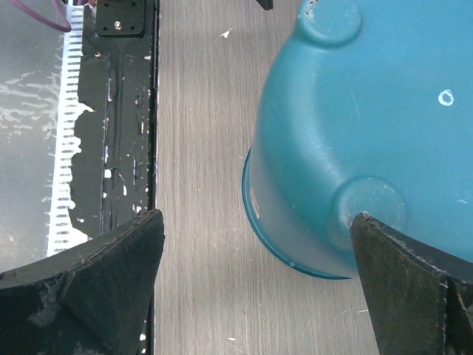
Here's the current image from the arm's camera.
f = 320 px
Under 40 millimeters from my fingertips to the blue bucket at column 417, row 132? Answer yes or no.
No.
